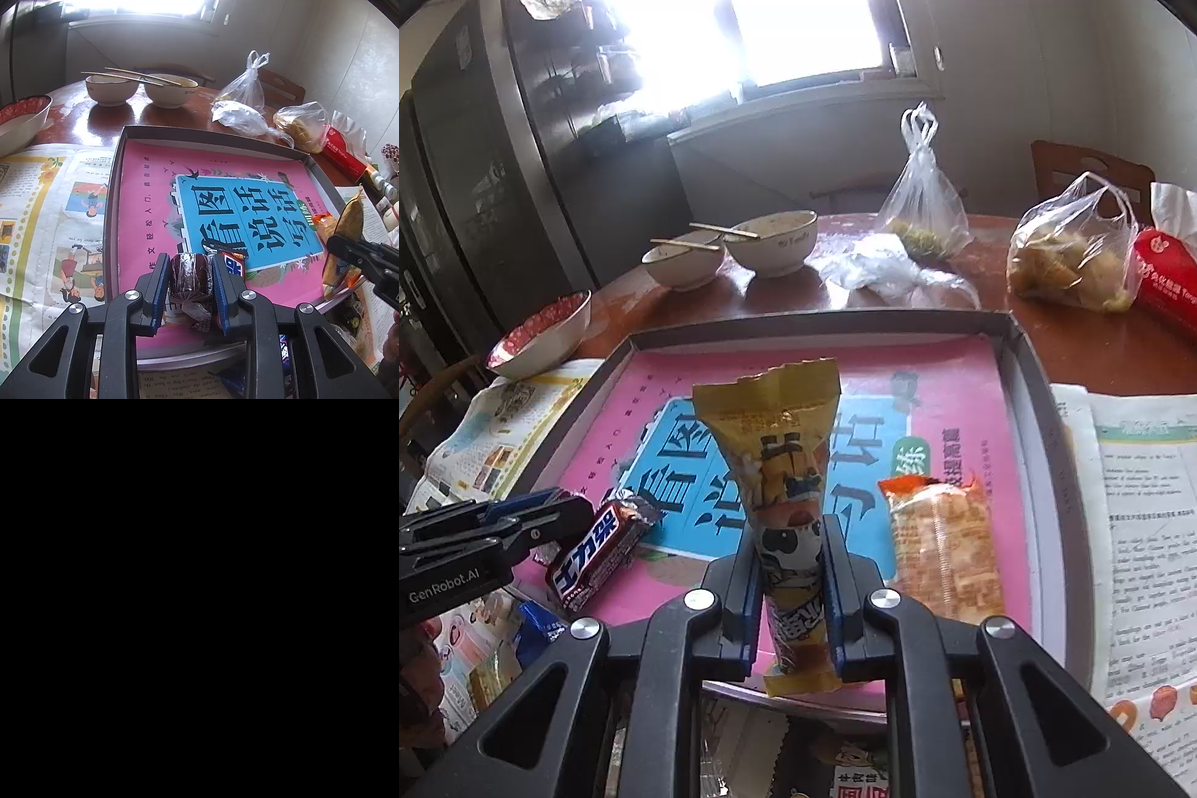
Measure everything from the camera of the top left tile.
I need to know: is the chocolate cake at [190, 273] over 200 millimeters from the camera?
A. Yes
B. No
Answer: B
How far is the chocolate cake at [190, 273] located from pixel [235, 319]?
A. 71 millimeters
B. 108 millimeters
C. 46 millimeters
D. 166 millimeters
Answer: C
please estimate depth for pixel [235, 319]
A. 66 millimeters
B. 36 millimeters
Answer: A
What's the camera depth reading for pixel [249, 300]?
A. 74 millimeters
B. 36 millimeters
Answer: A
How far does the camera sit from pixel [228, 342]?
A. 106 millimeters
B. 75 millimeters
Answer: A
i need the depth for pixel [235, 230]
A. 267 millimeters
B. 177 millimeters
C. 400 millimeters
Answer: B
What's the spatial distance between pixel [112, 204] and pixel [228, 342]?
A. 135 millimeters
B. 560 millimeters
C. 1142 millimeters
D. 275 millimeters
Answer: A
